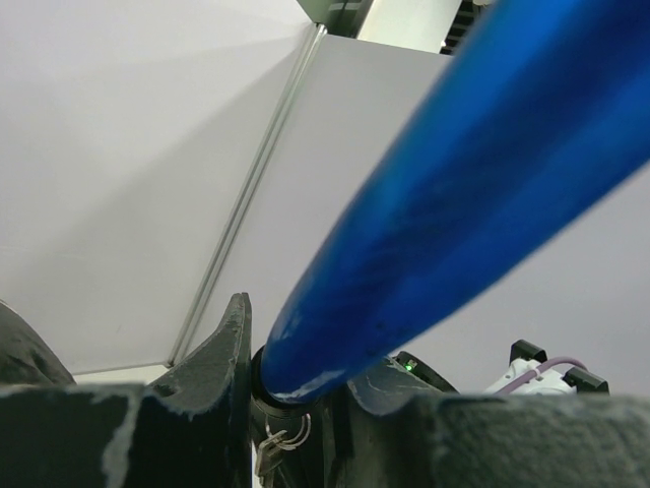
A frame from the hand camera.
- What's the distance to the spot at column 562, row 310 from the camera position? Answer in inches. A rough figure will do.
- 31 in
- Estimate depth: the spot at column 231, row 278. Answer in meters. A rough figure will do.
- 1.11 m
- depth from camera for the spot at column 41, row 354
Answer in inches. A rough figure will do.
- 22 in
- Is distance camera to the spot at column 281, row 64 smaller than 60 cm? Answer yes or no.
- no
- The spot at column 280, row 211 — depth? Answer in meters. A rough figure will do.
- 1.08 m
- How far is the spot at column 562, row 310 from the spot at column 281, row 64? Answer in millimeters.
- 809 mm
